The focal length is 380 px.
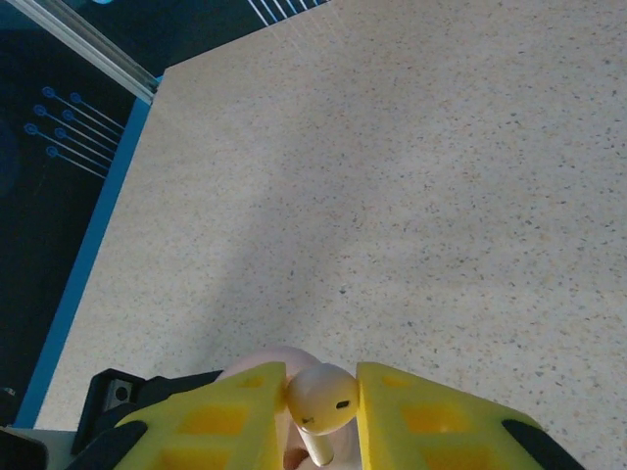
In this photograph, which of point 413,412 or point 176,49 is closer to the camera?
point 413,412

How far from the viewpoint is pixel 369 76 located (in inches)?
17.66

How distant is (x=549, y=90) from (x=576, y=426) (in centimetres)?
26.7

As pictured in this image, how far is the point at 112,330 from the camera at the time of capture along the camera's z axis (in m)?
0.525

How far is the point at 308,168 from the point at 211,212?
0.151m

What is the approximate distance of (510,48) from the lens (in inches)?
14.38

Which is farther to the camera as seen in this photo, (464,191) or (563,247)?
(464,191)

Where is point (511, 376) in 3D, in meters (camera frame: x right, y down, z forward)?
(0.139, 0.097, 0.269)

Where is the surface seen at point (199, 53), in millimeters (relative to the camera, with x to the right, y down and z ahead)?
(-211, -338, 694)

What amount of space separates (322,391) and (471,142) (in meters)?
0.327

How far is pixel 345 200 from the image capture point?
1.317ft

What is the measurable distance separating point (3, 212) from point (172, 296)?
0.337m

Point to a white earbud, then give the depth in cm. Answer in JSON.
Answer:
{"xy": [321, 397], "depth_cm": 8.2}

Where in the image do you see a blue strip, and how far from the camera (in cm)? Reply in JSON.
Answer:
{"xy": [93, 245], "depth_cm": 66.2}

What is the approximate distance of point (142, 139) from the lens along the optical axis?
0.684 meters

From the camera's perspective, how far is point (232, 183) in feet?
1.661

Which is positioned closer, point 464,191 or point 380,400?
point 380,400

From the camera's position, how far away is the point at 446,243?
1.080ft

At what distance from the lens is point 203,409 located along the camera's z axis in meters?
0.070
